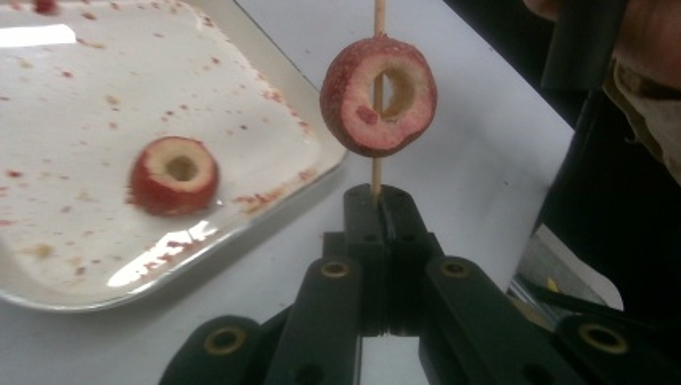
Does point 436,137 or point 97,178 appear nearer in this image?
point 97,178

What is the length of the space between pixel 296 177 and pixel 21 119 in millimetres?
107

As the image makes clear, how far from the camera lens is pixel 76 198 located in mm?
121

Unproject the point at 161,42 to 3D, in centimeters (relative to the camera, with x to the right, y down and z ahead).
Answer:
(-9.1, -7.7, 17.6)

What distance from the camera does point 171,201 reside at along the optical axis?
124 mm

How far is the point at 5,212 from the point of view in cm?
11.0

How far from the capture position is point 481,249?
217 mm

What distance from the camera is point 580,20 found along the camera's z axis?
0.14 m

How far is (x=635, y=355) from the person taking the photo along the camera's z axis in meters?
0.05

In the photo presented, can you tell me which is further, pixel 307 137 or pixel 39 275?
pixel 307 137

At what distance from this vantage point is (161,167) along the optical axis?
0.12m

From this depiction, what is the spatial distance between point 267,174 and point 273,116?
0.127 ft

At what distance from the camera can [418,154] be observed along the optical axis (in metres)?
0.24

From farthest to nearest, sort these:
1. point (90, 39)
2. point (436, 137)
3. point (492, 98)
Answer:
point (492, 98) > point (436, 137) > point (90, 39)

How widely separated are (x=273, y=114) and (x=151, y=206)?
85 mm

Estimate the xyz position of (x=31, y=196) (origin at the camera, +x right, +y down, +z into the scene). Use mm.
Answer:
(-103, 1, 115)

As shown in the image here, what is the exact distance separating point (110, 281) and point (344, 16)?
0.26 metres
